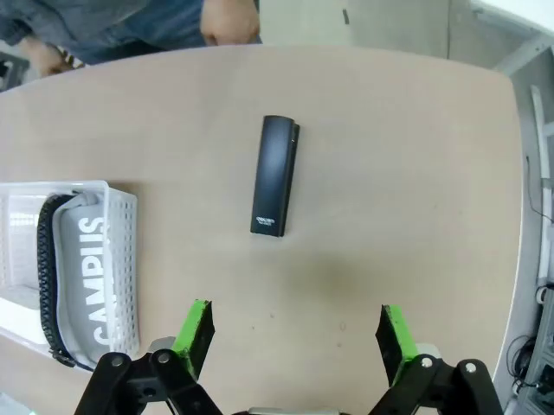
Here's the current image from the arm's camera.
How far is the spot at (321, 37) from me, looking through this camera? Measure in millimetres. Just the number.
1305
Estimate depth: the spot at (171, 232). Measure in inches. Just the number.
13.5
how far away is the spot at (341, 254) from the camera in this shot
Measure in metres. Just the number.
0.324
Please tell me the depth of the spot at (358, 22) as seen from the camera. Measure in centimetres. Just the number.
128.4
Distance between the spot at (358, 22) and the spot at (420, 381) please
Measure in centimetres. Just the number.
158.4
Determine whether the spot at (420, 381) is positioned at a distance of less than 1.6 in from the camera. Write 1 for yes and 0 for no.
0
